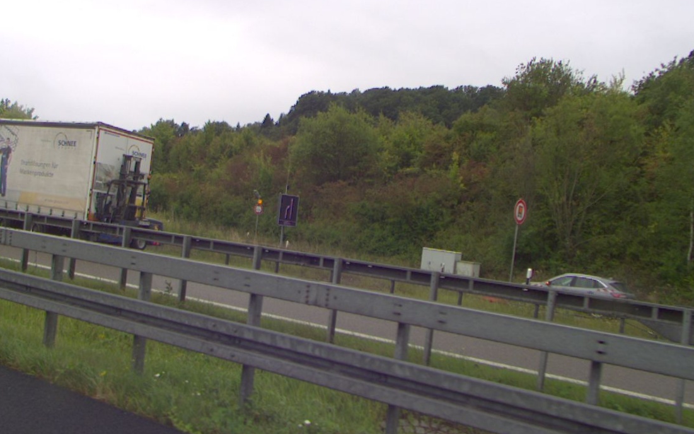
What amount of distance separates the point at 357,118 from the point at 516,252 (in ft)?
83.8

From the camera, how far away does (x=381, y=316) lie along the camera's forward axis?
15.1 ft

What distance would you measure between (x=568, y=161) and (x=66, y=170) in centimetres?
2597

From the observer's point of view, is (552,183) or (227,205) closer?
(552,183)

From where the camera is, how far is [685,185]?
104 feet

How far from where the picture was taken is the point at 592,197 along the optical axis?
35.2 m

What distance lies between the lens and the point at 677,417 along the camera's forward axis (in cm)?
664

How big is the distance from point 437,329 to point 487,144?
147 feet

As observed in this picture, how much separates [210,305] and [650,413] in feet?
19.3

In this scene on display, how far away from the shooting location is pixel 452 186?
146 ft

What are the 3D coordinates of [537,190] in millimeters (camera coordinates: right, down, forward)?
(11126, -1469, 38342)

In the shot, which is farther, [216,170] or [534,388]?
[216,170]

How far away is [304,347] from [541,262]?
30486 mm

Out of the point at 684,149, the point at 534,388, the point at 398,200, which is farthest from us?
the point at 398,200

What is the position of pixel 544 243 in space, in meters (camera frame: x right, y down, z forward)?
(11.30, 1.47, 37.50)

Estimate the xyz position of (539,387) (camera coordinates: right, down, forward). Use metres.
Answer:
(2.15, 1.86, 7.30)

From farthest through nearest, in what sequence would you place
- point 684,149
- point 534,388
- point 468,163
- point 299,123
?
point 299,123 > point 468,163 > point 684,149 > point 534,388

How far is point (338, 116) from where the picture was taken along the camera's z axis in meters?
57.9

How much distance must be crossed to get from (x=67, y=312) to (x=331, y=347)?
3601 mm

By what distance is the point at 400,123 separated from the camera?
59557 millimetres

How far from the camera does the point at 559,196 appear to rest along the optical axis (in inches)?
1401

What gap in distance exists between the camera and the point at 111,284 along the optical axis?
10375 millimetres

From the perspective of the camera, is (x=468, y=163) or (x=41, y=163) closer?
(x=41, y=163)
